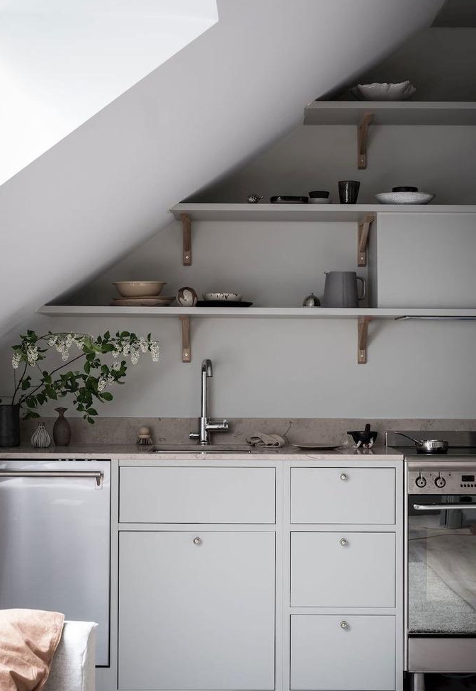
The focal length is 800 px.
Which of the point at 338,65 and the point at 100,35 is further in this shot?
the point at 338,65

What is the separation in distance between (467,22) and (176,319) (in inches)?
73.1

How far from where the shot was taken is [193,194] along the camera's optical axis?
11.3 ft

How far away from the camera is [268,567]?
2.97m

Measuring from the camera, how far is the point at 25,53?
183 cm

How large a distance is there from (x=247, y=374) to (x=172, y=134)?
1.42 meters

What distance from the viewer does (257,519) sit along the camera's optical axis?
2985mm

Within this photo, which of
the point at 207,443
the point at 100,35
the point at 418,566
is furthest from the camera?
the point at 207,443

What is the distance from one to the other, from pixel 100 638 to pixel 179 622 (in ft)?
0.98

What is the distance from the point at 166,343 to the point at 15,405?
2.31 ft

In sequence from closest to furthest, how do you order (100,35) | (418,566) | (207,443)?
1. (100,35)
2. (418,566)
3. (207,443)

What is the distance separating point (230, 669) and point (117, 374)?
124 cm

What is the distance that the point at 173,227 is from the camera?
11.8ft

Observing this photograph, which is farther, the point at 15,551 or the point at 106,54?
the point at 15,551

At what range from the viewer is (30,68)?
6.05 ft

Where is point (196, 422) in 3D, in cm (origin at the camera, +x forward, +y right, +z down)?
(356, -18, 34)

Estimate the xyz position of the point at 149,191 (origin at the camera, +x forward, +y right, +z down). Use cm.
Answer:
(285, -31, -54)

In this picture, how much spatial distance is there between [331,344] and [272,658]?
1364mm

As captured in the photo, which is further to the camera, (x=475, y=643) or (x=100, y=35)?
(x=475, y=643)

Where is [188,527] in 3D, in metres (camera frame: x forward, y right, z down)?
(2.99, -0.19, 0.68)

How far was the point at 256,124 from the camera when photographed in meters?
2.98

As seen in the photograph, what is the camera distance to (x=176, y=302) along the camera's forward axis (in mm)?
3555

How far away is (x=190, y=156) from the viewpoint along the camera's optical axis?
9.10 feet
